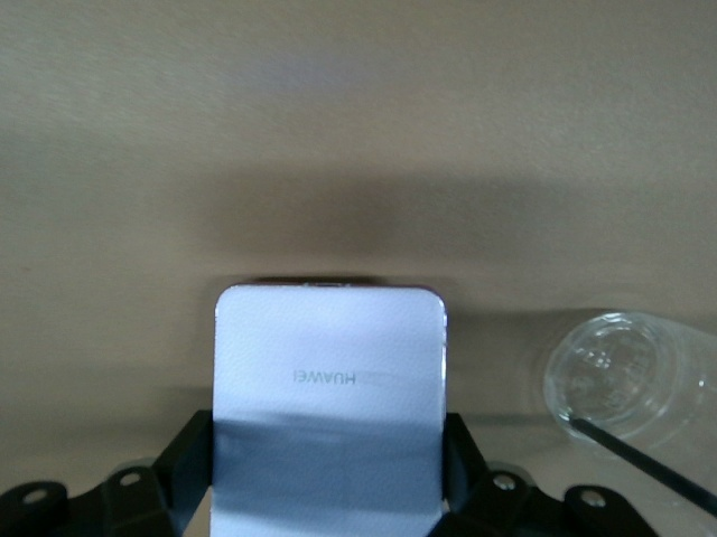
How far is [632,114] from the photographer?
6.22 inches

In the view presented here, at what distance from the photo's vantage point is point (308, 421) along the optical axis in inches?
5.33

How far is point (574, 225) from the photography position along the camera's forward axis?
0.166 m

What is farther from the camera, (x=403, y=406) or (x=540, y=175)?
(x=540, y=175)

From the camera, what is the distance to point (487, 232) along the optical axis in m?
0.162

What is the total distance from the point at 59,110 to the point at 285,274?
87 mm

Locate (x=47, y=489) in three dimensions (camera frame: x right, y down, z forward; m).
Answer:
(-0.076, 0.053, 0.104)

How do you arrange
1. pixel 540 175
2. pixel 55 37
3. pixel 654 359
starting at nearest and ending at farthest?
pixel 55 37, pixel 540 175, pixel 654 359

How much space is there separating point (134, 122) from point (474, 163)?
0.115 meters

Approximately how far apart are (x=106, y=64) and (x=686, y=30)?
0.196m

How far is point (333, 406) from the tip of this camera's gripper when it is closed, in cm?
3.3

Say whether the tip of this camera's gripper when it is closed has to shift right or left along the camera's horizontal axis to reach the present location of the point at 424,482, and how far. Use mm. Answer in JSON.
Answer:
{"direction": "right", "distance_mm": 30}

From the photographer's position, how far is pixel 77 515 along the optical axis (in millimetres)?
103

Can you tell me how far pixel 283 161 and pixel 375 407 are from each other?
8.6 cm

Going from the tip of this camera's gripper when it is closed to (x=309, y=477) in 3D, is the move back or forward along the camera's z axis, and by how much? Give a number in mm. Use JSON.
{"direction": "back", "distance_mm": 30}

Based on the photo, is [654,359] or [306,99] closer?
[306,99]

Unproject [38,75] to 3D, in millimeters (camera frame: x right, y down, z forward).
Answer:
(-98, -59, 131)

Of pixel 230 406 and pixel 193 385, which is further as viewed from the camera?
pixel 193 385

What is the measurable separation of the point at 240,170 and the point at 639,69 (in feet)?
0.478

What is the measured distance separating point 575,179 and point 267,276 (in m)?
0.120

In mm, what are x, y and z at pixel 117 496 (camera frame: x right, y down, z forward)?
(-58, 54, 103)

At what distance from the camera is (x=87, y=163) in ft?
0.455

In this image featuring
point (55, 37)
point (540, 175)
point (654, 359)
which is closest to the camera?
point (55, 37)

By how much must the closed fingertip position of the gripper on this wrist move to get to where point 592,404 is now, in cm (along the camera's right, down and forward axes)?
(11.2, -0.1, 2.6)

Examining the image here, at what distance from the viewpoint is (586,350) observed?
7.15 inches

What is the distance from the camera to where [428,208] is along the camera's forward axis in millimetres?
157

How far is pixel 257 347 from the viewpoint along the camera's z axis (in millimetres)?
138
